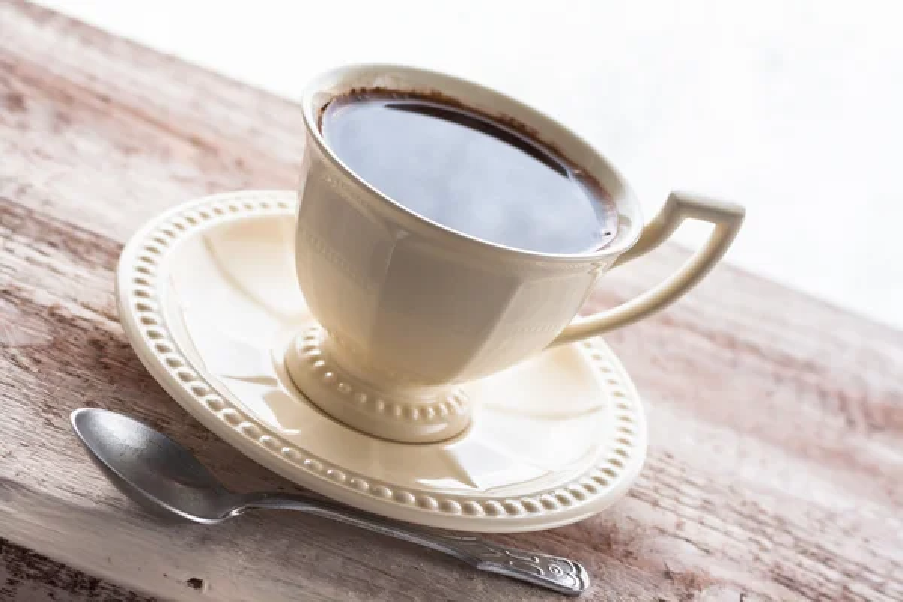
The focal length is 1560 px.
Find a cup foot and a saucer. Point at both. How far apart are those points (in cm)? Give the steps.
Cup foot: at (372, 398), depth ≈ 41.5 cm
Saucer: at (253, 404), depth ≈ 39.6 cm
Gap in the image plane ≈ 2.9 cm
Depth gap = 41.5 - 39.6 = 1.9 cm
Total distance = √(gap in the image plane² + depth gap²) = √(2.9² + 1.9²) = 3.5 cm
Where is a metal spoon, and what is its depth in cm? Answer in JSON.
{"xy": [215, 503], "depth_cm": 36.8}
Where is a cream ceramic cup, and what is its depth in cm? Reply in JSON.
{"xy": [449, 277], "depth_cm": 37.8}
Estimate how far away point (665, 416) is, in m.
0.48
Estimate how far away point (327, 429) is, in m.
0.40
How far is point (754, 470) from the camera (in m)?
0.47
